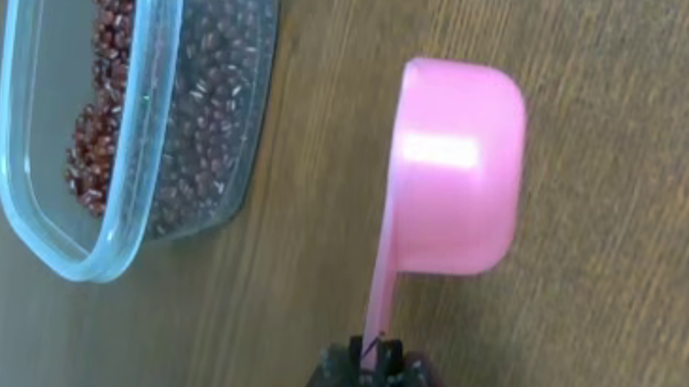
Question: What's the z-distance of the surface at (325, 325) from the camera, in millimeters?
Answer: 265 mm

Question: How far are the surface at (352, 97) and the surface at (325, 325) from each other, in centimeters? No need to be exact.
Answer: 10 cm

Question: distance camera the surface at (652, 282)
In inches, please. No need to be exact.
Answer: 7 in

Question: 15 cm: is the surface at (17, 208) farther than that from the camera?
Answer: Yes

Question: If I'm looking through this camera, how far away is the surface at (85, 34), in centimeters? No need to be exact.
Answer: 30 cm

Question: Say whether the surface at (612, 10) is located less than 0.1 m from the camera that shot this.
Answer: No

